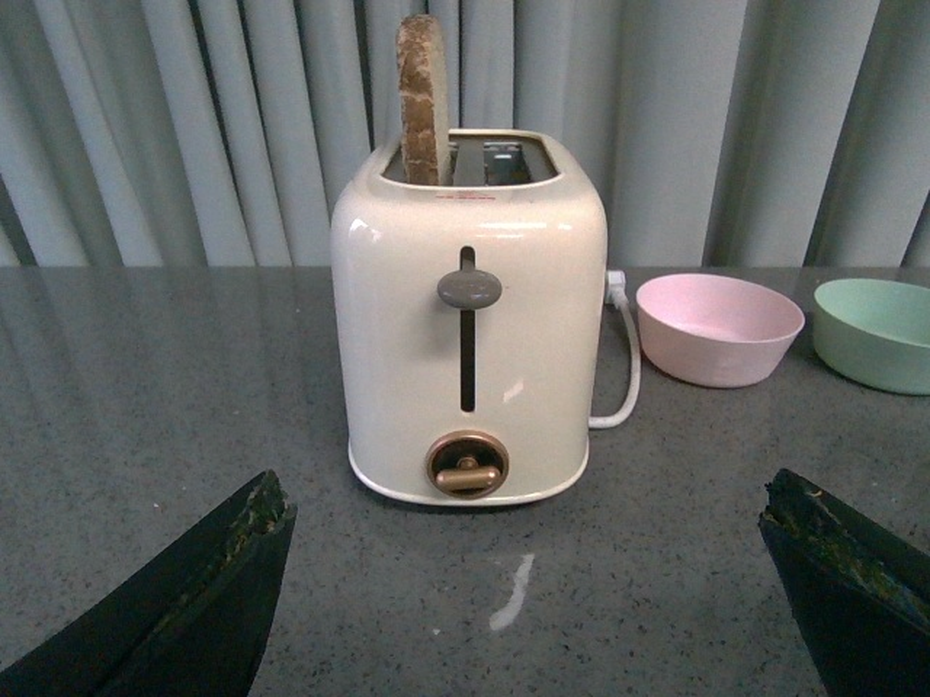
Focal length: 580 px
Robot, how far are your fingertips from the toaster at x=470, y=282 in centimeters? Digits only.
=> 12.4
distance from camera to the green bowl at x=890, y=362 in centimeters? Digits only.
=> 39.4
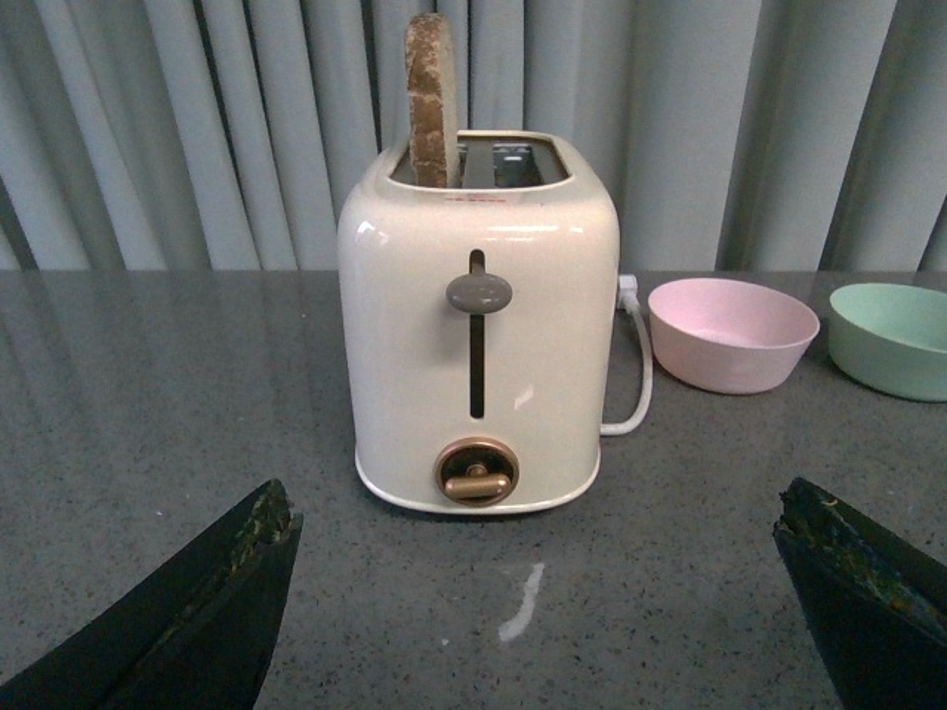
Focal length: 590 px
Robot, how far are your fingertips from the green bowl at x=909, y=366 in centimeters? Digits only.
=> 40.6
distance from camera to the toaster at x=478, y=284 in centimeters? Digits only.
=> 21.5
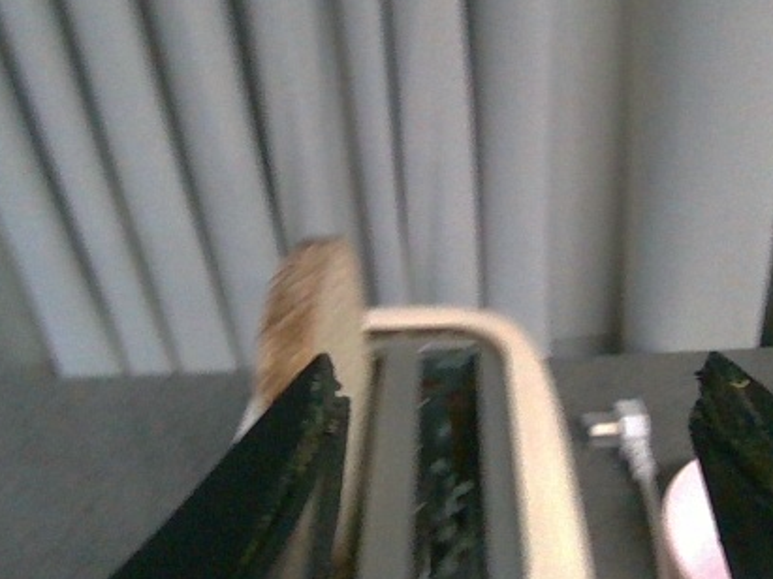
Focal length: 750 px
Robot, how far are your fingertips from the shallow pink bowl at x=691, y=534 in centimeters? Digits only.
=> 34.4
